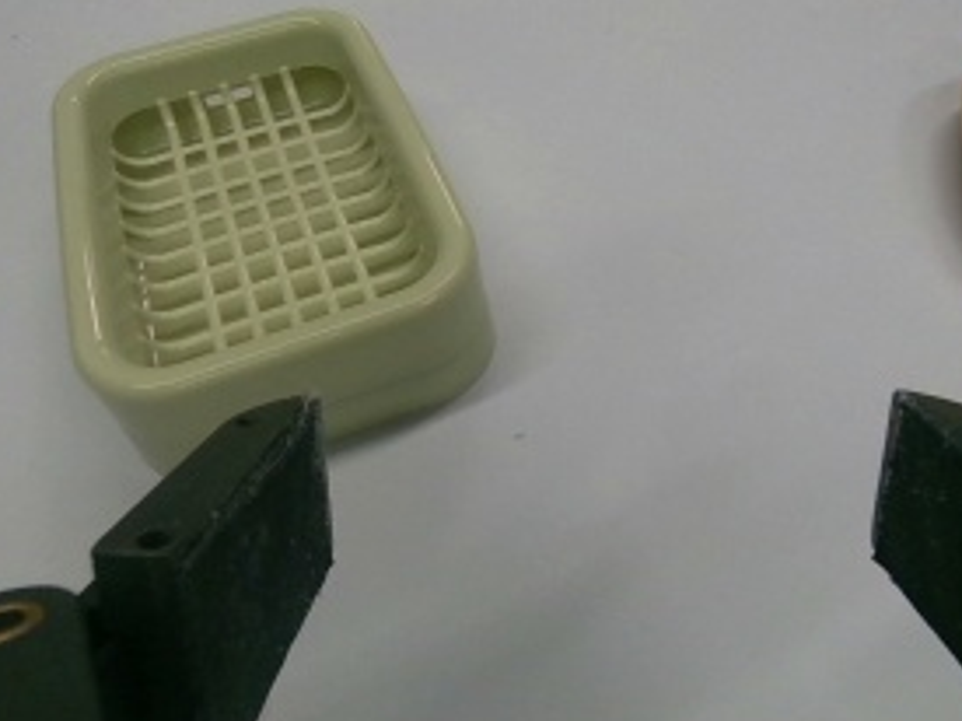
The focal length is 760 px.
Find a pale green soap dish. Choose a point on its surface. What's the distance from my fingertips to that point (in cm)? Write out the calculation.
Where the fingertips would meet: pixel (589, 446), depth ≈ 11.4 cm
Pale green soap dish: pixel (271, 257), depth ≈ 18.3 cm
Forward = object depth − fingertip depth = 18.3 − 11.4 = 6.9 cm
Right of the fingertips ≈ -7.1 cm
Down from the fingertips ≈ -4.1 cm
Total distance = √(forward² + right² + down²) = √(6.9² + (-7.1)² + (-4.1)²) = 10.7 cm
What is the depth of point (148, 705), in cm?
6.7
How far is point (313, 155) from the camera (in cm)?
20.3
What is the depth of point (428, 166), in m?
0.176
